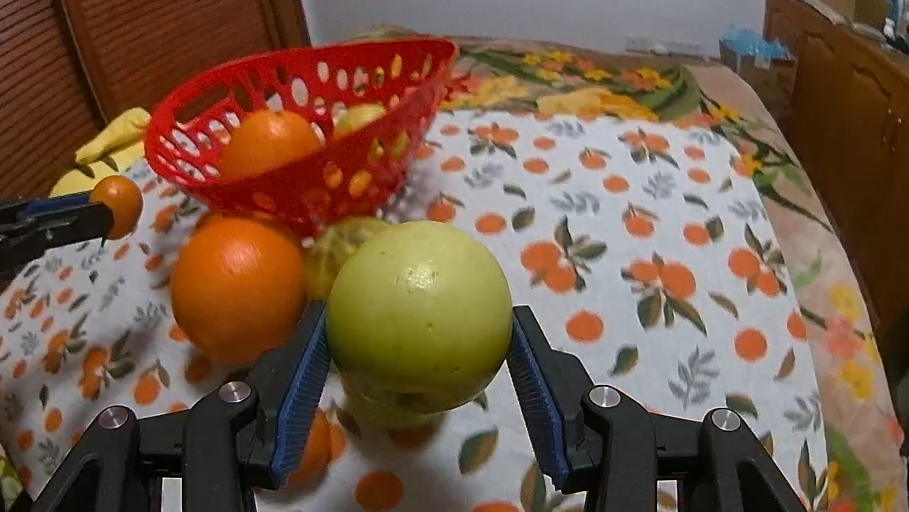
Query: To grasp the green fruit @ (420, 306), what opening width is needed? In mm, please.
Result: 50 millimetres
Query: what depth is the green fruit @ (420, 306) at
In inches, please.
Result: 3.9 inches
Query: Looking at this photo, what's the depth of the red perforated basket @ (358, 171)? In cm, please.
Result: 23.5 centimetres
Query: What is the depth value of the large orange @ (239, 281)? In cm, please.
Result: 18.6 centimetres
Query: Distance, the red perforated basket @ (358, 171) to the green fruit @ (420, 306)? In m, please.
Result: 0.146 metres
